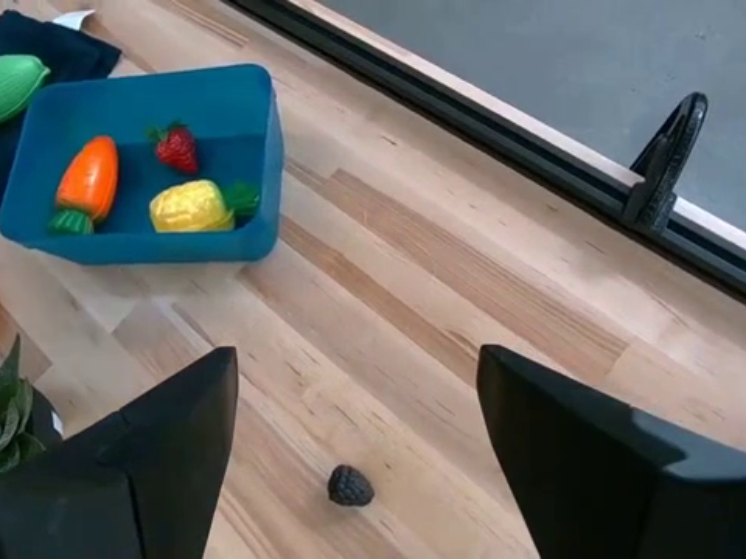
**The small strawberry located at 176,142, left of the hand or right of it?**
left

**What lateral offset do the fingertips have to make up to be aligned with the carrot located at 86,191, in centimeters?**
left: 18.1 centimeters

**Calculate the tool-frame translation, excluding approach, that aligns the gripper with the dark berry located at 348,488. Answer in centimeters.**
right: 0.8 centimeters, down: 15.8 centimeters

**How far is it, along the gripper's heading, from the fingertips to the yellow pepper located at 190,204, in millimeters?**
236 millimeters

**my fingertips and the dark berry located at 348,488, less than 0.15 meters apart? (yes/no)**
no

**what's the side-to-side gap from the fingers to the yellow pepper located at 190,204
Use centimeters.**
left: 9.4 centimeters

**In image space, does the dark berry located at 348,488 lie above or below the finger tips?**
below

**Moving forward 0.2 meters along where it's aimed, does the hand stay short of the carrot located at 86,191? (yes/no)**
yes

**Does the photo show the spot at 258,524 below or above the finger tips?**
below

